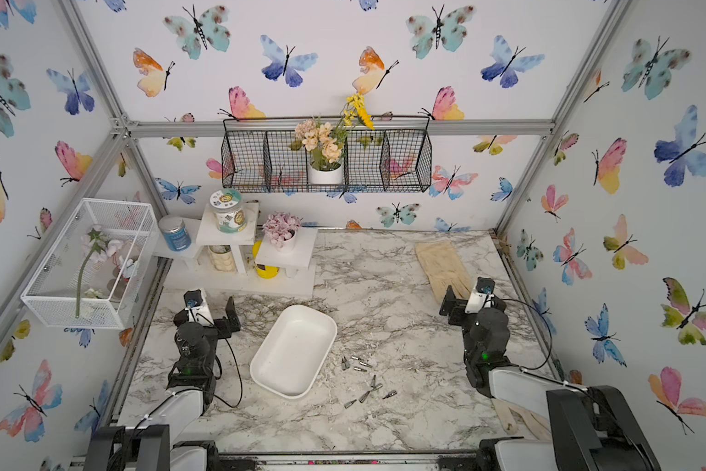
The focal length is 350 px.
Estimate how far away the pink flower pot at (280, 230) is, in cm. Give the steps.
Edges: (275, 246), (285, 213)
Real span ≈ 8.8 cm
Apparent span = √((285 − 275)² + (246 − 213)²) = 34 px
Depth = focal length × real span / apparent span = 350 × 8.8 / 34 = 90.6 cm
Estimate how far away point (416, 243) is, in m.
1.193
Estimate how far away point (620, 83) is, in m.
0.763
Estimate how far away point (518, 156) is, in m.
1.032
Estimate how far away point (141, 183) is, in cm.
106.5
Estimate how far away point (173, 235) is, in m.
0.918
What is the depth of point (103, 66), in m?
0.846
